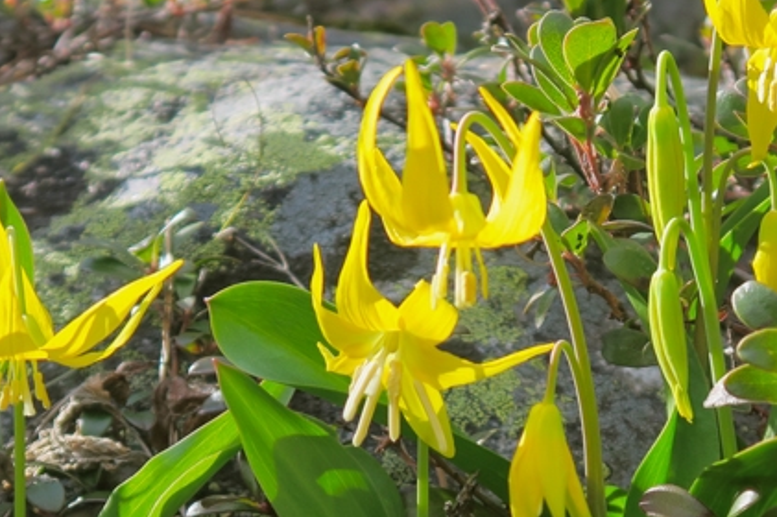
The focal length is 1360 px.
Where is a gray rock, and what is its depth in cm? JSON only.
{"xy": [305, 194], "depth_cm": 63.5}
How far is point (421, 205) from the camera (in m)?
0.339
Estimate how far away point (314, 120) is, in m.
0.686
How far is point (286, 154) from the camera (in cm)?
65.9
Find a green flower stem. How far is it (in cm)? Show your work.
Location: (707, 248)
Edge pixels: (711, 36), (718, 453)
Span in pixels = √((718 - 711)² + (453 - 36)²) = 417 px
Actual span ≈ 12.8 cm
Distance = focal length · actual span / span in pixels = 1360 · 12.8 / 417 = 41.7 cm
